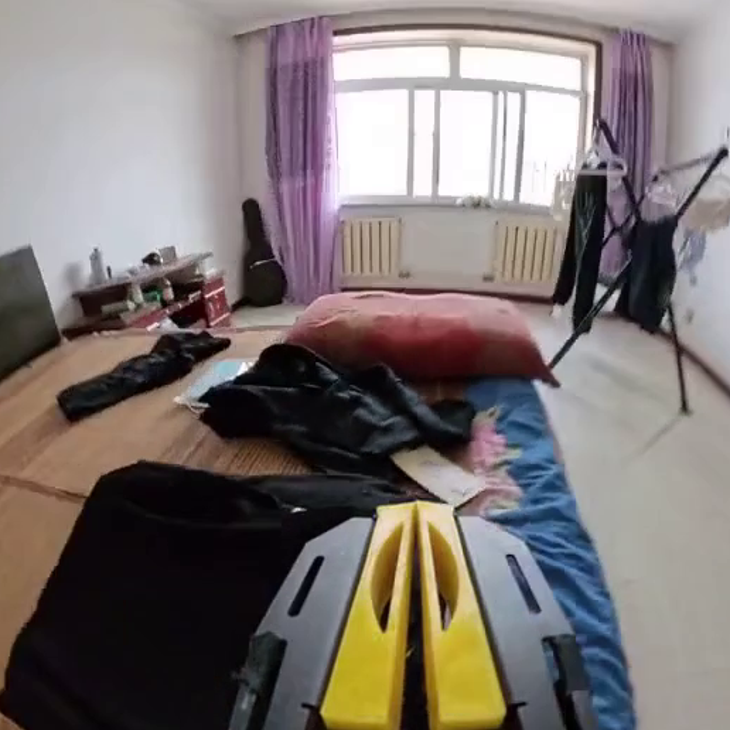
Prompt: What depth does the camera see the surface at 423,449 at (centimeters)?
Response: 47.8

Prompt: How far does the camera sit from the surface at 545,474 (centimeters)?
Response: 41.4

Prompt: How far away from the viewer does the surface at 334,583 sit (centimeters)?
Response: 7.6

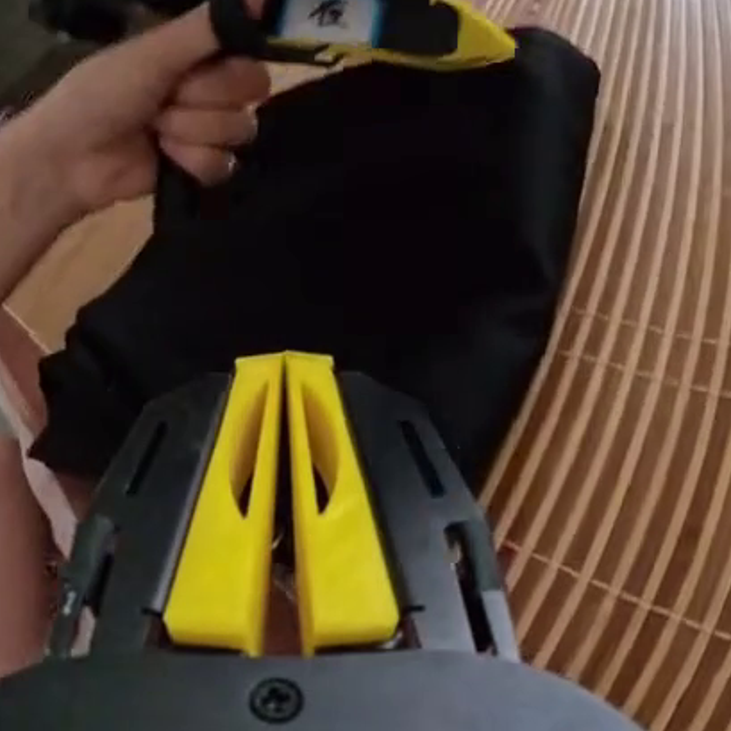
Prompt: What depth does the camera see the surface at 581,206 at (centimeters)?
Response: 24.7

Prompt: How far does the camera sit from the surface at 388,538 (centimeters)?
Response: 7.4

Prompt: How far away from the viewer does the surface at 528,431 sit (centimeters)?
Response: 20.6

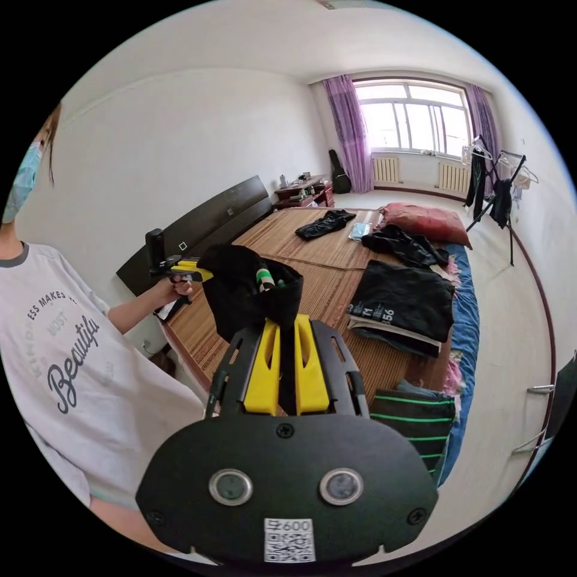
Prompt: What depth does the camera see the surface at 249,425 at (centimeters)?
Response: 4.5

Prompt: How far does the camera sit from the surface at 238,432 (centimeters)?
Response: 4.2

Prompt: How far away from the viewer does the surface at 268,421 sit (centimeters)?
Response: 4.6

